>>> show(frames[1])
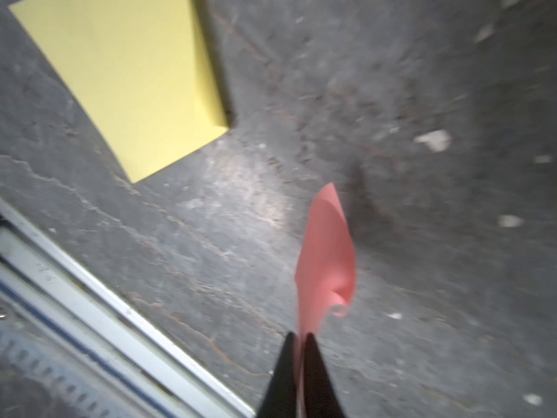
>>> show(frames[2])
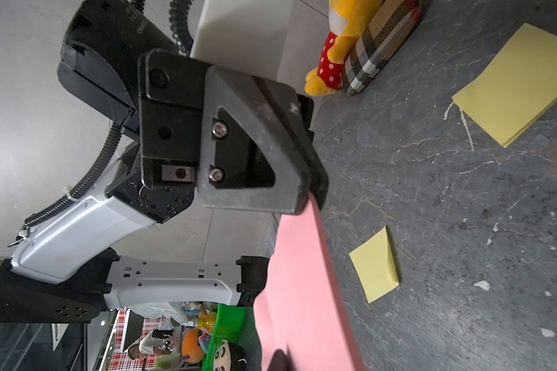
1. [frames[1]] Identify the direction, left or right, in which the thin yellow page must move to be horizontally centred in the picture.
right
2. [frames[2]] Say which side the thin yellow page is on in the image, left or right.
right
